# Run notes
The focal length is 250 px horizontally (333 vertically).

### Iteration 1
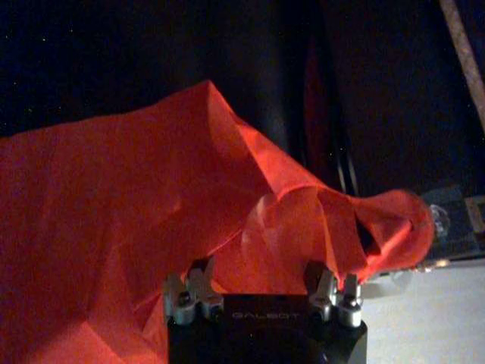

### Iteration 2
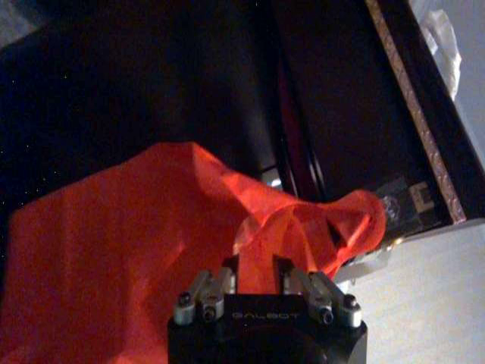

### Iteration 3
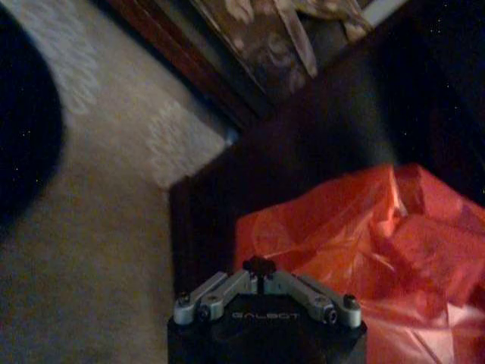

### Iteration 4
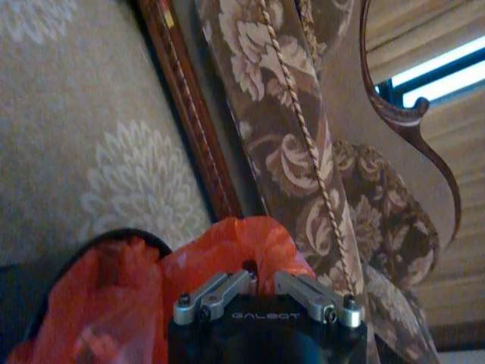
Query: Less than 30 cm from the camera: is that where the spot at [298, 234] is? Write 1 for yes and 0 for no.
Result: 0
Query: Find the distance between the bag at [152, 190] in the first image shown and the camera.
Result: Roughly 26.5 cm from the viewpoint.
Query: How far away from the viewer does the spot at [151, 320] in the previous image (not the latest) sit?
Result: It's roughly 55.0 cm from the lens.
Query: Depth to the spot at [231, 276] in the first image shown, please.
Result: Maybe 21.9 cm.
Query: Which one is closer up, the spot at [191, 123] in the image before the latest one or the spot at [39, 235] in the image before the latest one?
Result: That would be the spot at [39, 235] in the image before the latest one.
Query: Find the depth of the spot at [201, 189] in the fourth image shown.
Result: Around 90.8 cm.
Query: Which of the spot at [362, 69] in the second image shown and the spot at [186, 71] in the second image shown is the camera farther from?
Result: The spot at [186, 71] in the second image shown sits farther back.
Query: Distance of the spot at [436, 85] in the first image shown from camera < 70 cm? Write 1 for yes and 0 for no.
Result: 1
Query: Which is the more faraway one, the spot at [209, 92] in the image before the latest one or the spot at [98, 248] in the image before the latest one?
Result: The spot at [209, 92] in the image before the latest one, it's more distant.
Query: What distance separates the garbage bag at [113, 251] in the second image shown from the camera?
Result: It's roughly 31.1 cm from the lens.
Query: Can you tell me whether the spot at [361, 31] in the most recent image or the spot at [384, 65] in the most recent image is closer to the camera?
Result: The closer one is the spot at [361, 31] in the most recent image.
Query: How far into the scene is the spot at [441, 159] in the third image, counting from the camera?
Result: Estimated at 42.4 cm.
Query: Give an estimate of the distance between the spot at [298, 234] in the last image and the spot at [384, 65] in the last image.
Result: Best guess: 160.6 cm.
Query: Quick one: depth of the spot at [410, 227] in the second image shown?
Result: 31.2 cm from the camera.
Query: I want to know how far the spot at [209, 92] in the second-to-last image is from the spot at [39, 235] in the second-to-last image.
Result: Estimated: 67.7 cm.
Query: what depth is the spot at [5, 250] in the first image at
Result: Close to 26.2 cm.
